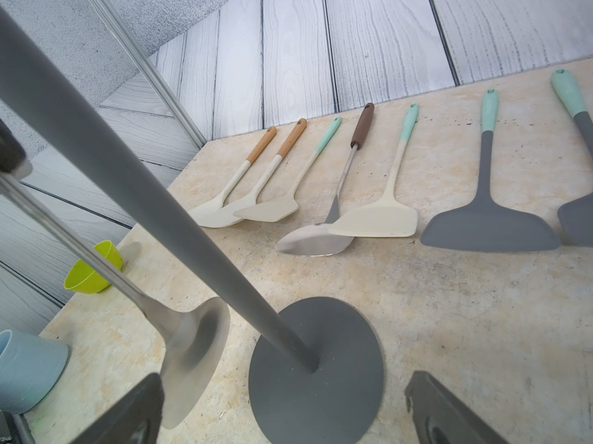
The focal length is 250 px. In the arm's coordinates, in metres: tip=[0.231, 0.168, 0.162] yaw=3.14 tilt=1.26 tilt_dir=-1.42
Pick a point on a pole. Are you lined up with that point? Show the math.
Pole: pixel (137, 190)
Spot straight below the gripper: (372, 436)
Offset right in the picture: about -0.043 m
Offset up in the picture: about 0.057 m
Picture right, in the arm's axes = (cos(yaw), sin(yaw)) = (cos(3.14), sin(3.14)) = (-1.000, 0.002)
Picture up, in the arm's axes = (-sin(yaw), cos(yaw)) = (-0.002, -1.000)
Move = offset right * picture right + offset up * picture up = -0.043 * (-1.000, 0.002) + 0.057 * (-0.002, -1.000) = (0.043, -0.057) m
New position = tip + move = (0.231, 0.168) + (0.043, -0.057) = (0.274, 0.111) m
Length of the move = sqrt(0.043^2 + (-0.057)^2) = 0.071 m
Lined up (within 0.02 m)? 0.071 >= 0.02, so no
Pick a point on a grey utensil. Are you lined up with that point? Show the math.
Grey utensil: pixel (482, 226)
Spot straight below the gripper: (372, 436)
Offset right in the picture: about 0.134 m
Offset up in the picture: about 0.135 m
Picture right, in the arm's axes = (cos(yaw), sin(yaw)) = (cos(3.14), sin(3.14)) = (-1.000, 0.002)
Picture up, in the arm's axes = (-sin(yaw), cos(yaw)) = (-0.002, -1.000)
Move = offset right * picture right + offset up * picture up = 0.134 * (-1.000, 0.002) + 0.135 * (-0.002, -1.000) = (-0.134, -0.135) m
New position = tip + move = (0.231, 0.168) + (-0.134, -0.135) = (0.097, 0.033) m
Length of the move = sqrt((-0.134)^2 + (-0.135)^2) = 0.190 m
Lined up (within 0.02 m)? 0.190 >= 0.02, so no
